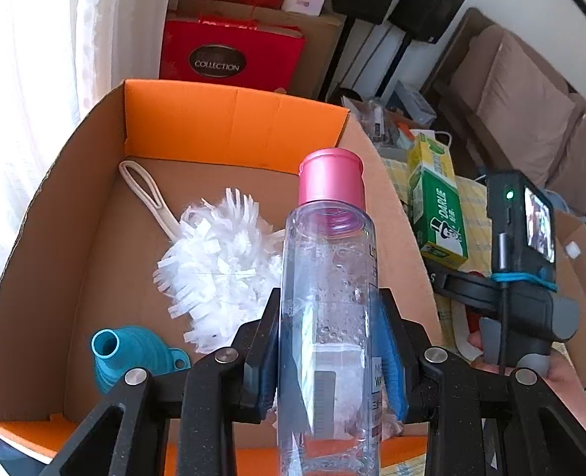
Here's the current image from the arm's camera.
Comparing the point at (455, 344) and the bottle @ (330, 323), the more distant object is the point at (455, 344).
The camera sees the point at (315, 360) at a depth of 0.082 metres.
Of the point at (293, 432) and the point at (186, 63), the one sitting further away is the point at (186, 63).
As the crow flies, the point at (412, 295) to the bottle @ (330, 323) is 0.129 metres.
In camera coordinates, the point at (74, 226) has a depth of 0.197 metres.
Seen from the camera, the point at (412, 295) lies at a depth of 0.194 metres.
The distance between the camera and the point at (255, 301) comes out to 0.178 metres.
